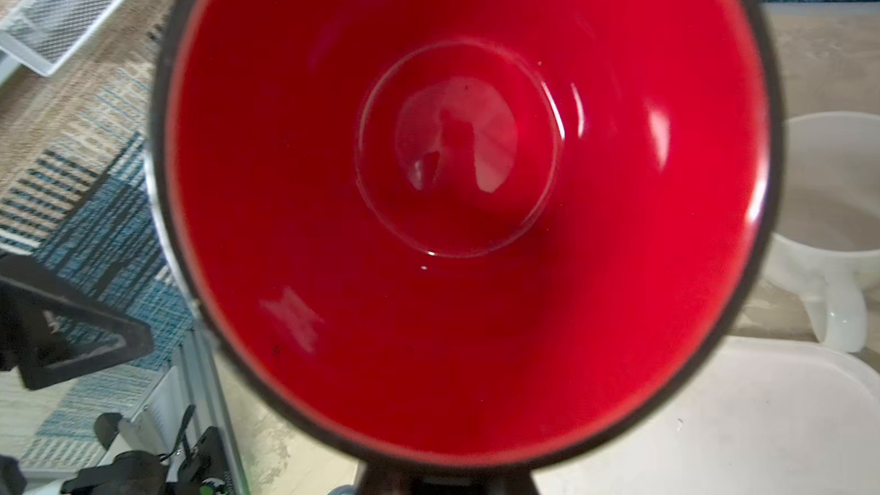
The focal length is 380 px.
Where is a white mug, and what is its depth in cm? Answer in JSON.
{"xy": [827, 261], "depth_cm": 18.8}
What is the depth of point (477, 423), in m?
0.066
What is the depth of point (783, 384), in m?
0.241
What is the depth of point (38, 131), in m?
0.482
